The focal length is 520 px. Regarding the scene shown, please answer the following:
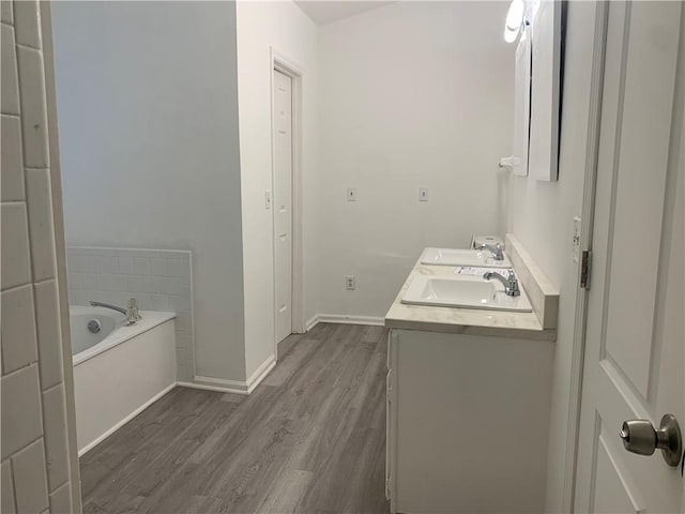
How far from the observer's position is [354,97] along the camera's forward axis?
14.0ft

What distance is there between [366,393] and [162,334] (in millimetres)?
1248

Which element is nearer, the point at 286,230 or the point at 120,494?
the point at 120,494

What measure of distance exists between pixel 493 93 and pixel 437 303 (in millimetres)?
2556

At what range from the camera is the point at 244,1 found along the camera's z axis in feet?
9.55

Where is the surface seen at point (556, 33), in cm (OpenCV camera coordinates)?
(70, -73, 171)

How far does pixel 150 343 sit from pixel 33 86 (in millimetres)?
2501

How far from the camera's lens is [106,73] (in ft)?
10.1

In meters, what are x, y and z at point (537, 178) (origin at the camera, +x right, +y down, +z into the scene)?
(0.77, -0.31, 2.07)

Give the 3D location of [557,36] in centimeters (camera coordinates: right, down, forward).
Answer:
(70, -72, 171)

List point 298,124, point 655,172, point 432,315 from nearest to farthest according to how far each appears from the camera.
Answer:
point 655,172
point 432,315
point 298,124

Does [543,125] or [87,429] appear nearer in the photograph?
[543,125]

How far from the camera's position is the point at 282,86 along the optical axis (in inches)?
150

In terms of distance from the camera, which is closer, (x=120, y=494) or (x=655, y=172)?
(x=655, y=172)

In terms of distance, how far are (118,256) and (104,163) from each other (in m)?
0.57

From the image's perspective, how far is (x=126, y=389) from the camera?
2.75m

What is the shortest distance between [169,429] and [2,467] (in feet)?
7.21

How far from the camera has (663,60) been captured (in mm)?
835

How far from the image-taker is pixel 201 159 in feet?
9.79

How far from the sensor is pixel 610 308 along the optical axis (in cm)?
111

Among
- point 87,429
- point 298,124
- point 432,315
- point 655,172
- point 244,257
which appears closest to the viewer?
point 655,172

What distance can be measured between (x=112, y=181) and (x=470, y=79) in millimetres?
2677

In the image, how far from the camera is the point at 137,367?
111 inches
